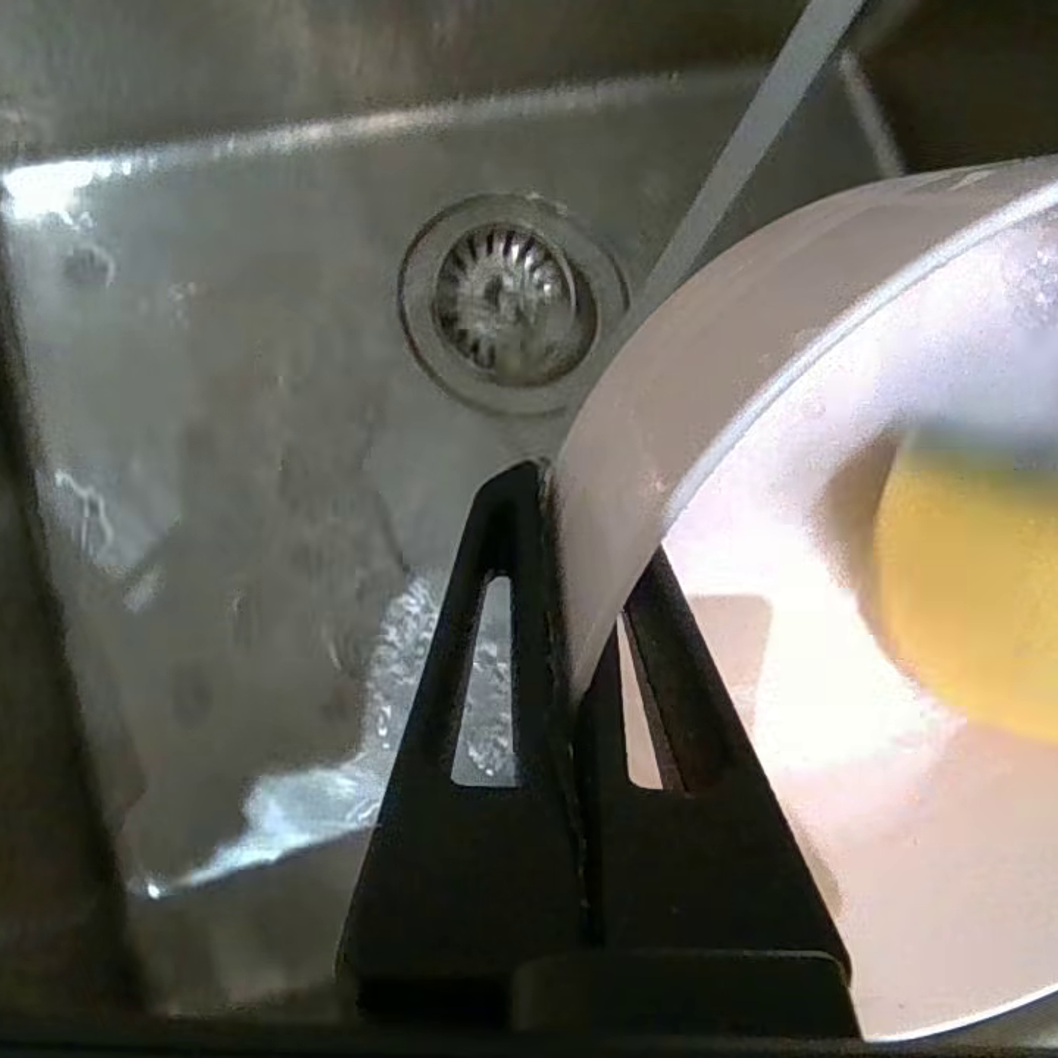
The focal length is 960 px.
Edge to edge, the drain near <512, 291> spans 10.0 cm.
The drain near <512, 291> lies at roughly 46.4 cm from the camera.
